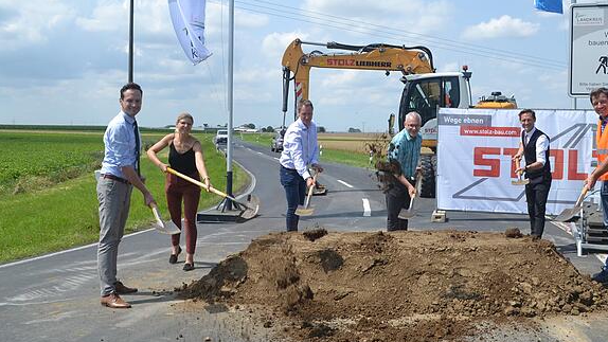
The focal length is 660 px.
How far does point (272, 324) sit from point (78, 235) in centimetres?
687

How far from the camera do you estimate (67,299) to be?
6878mm

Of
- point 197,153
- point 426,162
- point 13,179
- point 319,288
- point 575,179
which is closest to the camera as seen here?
point 319,288

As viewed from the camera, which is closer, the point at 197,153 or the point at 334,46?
the point at 197,153

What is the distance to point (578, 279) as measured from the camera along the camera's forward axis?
21.2 ft

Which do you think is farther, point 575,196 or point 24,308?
point 575,196

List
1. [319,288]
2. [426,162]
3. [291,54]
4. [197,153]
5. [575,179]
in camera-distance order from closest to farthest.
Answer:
[319,288] → [197,153] → [575,179] → [426,162] → [291,54]

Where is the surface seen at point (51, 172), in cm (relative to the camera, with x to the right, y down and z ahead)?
(-1210, 4, 3223)

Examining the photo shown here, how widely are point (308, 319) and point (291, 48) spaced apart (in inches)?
600

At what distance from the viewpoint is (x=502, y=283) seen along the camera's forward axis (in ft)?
20.5

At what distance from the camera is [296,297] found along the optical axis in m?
6.10

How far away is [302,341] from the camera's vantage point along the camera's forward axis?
5.18 metres

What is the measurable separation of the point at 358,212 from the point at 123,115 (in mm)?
8510

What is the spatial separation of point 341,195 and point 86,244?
8.58m

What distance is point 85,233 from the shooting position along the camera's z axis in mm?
11784

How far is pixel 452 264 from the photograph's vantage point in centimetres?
650

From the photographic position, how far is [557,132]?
478 inches

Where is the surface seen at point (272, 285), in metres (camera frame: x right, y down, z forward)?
(-0.30, 1.11, 6.45)

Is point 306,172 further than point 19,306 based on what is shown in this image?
Yes

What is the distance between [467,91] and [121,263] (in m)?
10.7

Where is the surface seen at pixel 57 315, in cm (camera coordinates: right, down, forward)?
(-228, 134, 626)

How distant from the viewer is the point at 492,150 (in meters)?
12.7

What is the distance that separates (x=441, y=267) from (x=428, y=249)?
305 millimetres
